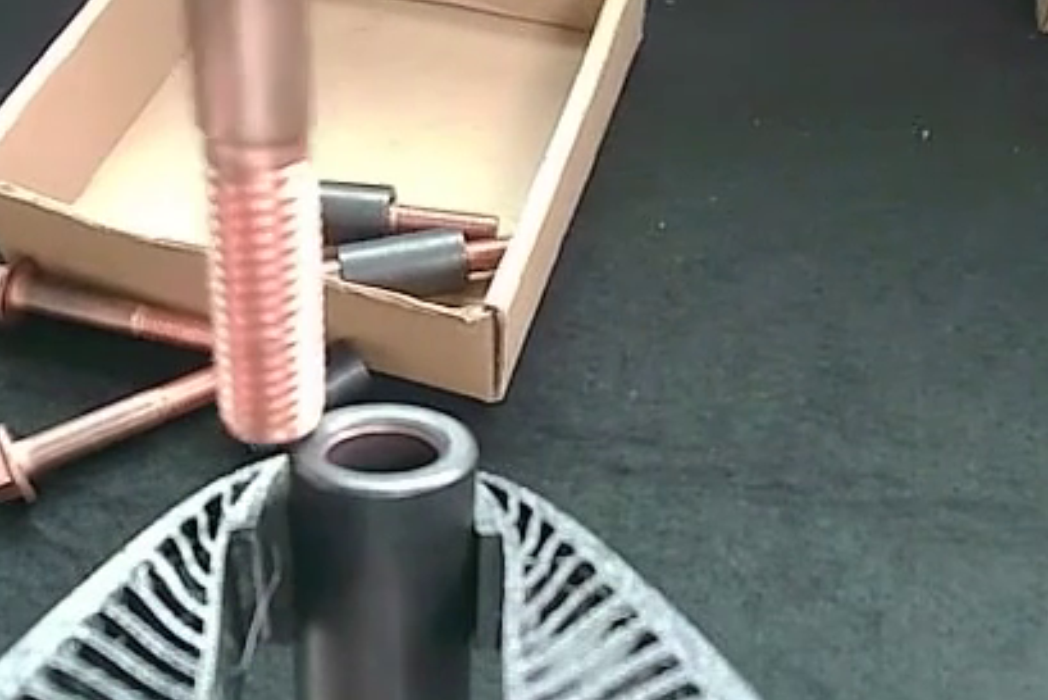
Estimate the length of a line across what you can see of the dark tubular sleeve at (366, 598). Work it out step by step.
Real size ≈ 2.0 cm
Opposite edges: (293, 598), (475, 598)
Size in the image = 475 − 293 = 182 px
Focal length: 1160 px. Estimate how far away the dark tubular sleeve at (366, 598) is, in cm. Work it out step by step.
Distance = focal length × real size ÷ size in the image = 1160 × 2.0 ÷ 182 = 12.7 cm
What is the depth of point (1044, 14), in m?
0.41
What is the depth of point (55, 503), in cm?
31.9
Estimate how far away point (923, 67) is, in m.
0.40
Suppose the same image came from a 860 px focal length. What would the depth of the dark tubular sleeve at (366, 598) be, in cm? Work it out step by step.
Distance = focal length × real size ÷ size in the image = 860 × 2.0 ÷ 182 = 9.5 cm
